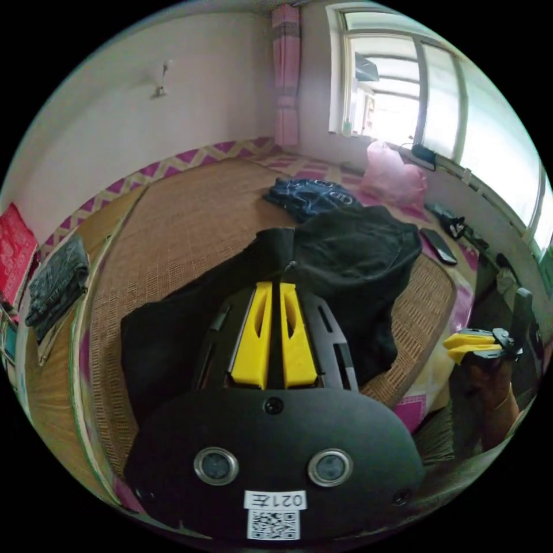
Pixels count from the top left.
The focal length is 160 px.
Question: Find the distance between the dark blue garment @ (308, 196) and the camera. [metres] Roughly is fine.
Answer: 0.54 metres.

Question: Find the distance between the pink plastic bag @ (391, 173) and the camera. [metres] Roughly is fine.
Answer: 0.74 metres.

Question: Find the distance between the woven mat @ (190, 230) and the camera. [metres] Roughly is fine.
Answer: 0.46 metres.

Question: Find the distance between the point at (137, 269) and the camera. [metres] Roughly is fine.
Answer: 0.35 metres.

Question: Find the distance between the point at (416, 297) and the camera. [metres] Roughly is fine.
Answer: 0.31 metres.

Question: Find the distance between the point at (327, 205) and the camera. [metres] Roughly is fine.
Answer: 0.51 metres.

